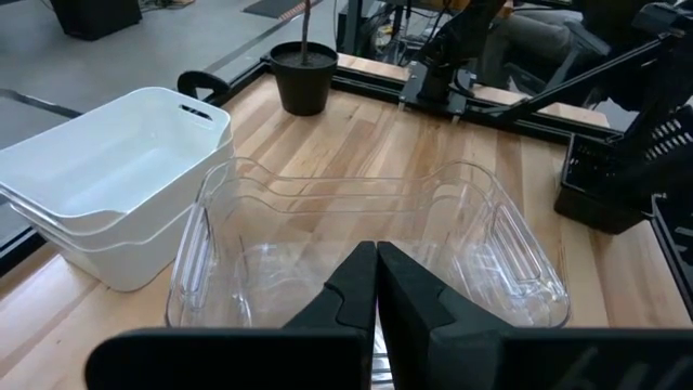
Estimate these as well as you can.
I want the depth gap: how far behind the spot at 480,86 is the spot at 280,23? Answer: 2496 millimeters.
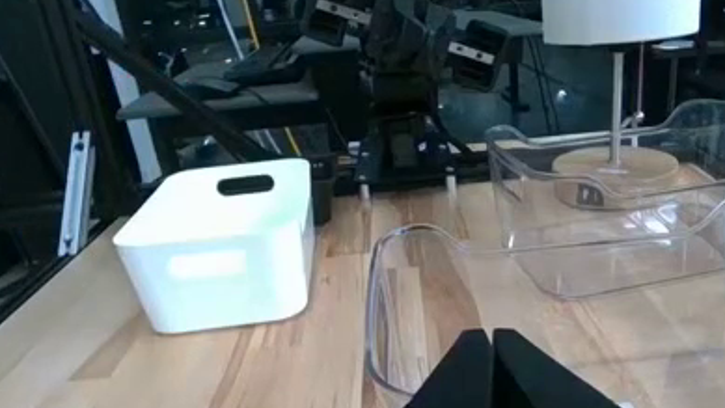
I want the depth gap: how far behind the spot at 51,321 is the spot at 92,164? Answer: 217 millimeters.
